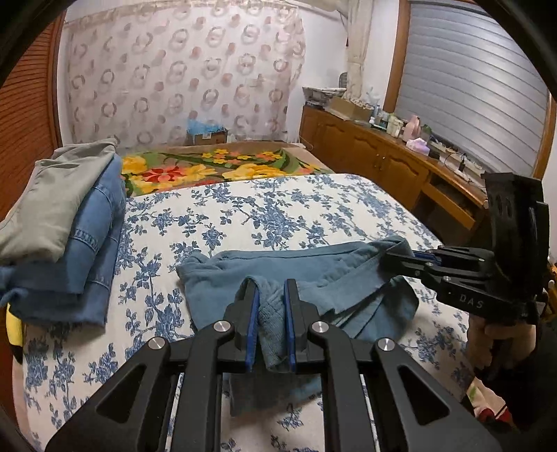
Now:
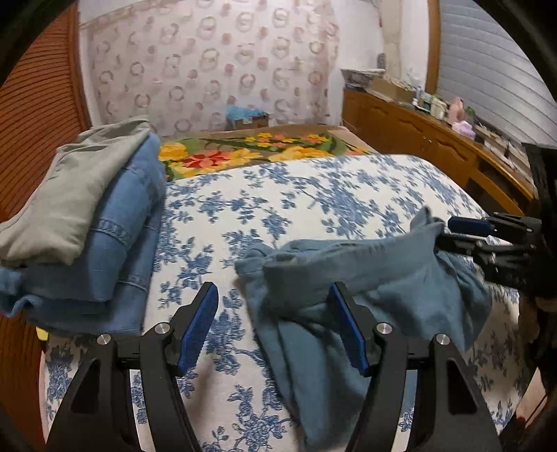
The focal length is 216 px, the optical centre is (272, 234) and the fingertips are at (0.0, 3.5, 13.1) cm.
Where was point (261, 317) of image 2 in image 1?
[196, 310]
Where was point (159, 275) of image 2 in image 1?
[119, 277]
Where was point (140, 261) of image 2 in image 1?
[104, 265]
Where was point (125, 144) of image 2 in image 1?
[94, 166]
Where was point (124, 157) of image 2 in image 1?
[94, 177]
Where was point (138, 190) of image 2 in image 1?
[104, 206]
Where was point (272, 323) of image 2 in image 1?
[205, 315]
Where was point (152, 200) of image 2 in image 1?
[114, 215]
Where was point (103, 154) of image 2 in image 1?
[77, 174]
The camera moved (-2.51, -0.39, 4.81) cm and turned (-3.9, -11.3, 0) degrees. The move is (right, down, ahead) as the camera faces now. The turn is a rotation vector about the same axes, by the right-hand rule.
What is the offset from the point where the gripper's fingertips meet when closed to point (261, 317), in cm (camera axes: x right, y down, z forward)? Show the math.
In image 1: (196, 310)
Lens distortion: too large to triangulate
Estimated depth: about 14.5 cm
Right of the camera: about -0.7 cm
Down from the camera: about 5.9 cm
From the fingertips = (right, down, depth) - fingertips = (-0.7, 5.9, 14.5) - (0.0, 3.5, 13.1) = (-0.7, 2.4, 1.4) cm
Between the fingers? no
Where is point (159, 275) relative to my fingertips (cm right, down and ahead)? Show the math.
In image 1: (119, 277)
Lens distortion: too large to triangulate
Estimated depth: about 18.4 cm
Right of the camera: about -10.7 cm
Down from the camera: about 3.9 cm
From the fingertips = (right, down, depth) - fingertips = (-10.7, 3.9, 18.4) - (0.0, 3.5, 13.1) = (-10.7, 0.4, 5.3) cm
Between the fingers? no
